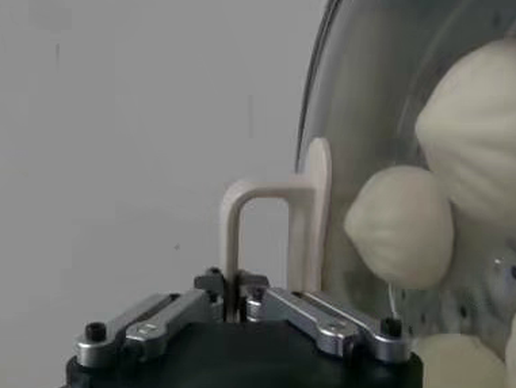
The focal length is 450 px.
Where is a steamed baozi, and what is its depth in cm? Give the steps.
Position in the image: (398, 227)
Endpoints: (373, 177), (435, 282)
Span in the image = √((435 - 373)² + (282 - 177)²) = 122 px
Physical span ≈ 7.1 cm
Distance from the camera = focal length × physical span / span in the image = 450 × 7.1 / 122 = 26.2 cm
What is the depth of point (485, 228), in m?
0.224
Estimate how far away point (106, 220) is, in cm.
51.9
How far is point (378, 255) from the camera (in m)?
0.266
